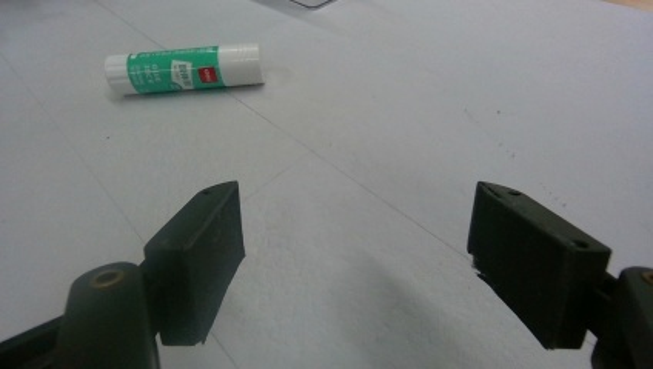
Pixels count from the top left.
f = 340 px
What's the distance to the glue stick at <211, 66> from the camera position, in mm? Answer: 205 mm
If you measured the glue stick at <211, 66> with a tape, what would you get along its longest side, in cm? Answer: 9.5 cm
